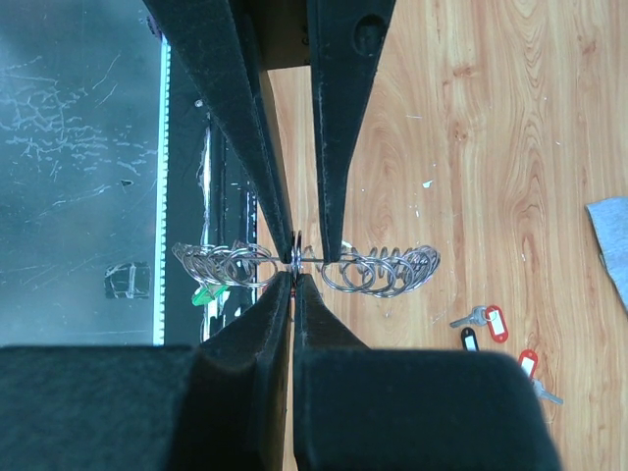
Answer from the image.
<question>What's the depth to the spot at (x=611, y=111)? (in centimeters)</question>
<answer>Around 52.3 cm.</answer>
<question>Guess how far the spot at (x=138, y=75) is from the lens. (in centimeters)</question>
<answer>Around 51.3 cm.</answer>
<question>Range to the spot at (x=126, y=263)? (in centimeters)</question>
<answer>Its depth is about 49.1 cm.</answer>
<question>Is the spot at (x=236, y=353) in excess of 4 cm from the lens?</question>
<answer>yes</answer>
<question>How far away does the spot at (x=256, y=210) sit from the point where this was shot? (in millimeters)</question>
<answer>503 mm or so.</answer>
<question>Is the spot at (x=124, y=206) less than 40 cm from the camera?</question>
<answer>no</answer>
